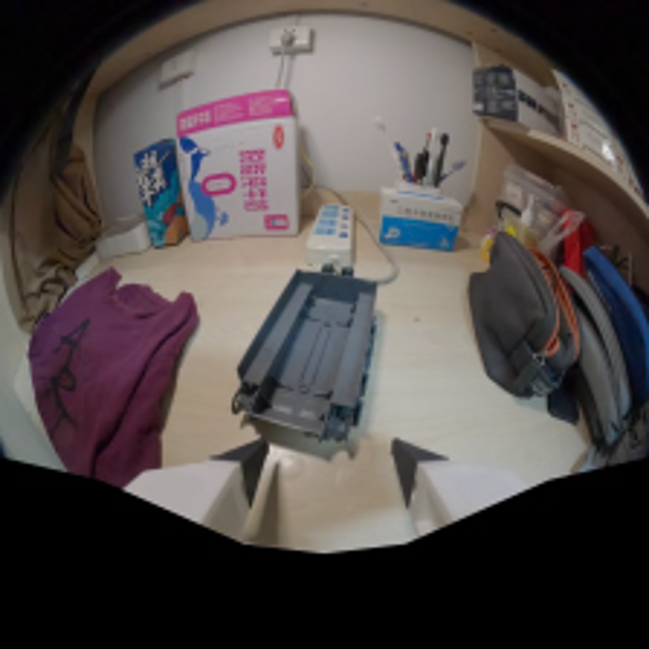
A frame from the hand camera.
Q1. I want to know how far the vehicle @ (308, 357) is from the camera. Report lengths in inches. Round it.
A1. 9 in.

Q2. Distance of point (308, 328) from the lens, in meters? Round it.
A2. 0.26 m.

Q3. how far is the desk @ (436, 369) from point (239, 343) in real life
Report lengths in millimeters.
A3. 206 mm.

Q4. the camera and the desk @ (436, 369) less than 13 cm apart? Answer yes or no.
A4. No.

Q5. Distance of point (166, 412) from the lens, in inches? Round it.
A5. 8 in.

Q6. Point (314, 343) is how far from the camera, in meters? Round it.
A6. 0.24 m.

